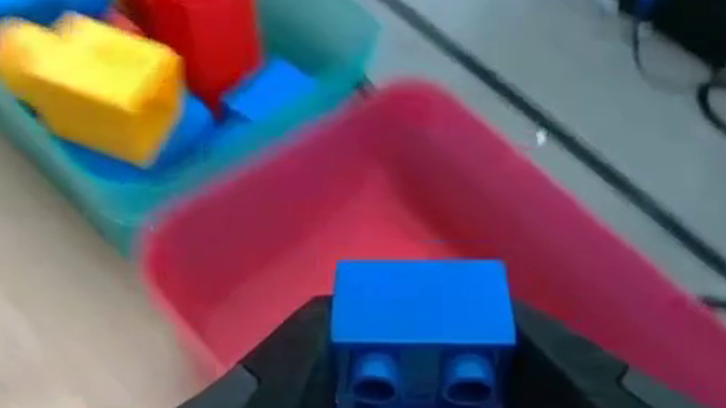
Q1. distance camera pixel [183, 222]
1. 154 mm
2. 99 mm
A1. 1

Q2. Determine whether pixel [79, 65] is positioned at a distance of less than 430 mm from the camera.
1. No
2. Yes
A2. 2

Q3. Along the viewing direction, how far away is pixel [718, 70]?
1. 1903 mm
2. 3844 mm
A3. 1

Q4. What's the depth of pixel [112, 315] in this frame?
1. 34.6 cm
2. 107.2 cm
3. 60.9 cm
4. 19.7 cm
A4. 4

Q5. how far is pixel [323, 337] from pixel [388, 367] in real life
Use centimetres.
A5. 1.1 cm

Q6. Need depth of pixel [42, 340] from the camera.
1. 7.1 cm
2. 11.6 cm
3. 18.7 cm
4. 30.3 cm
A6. 3

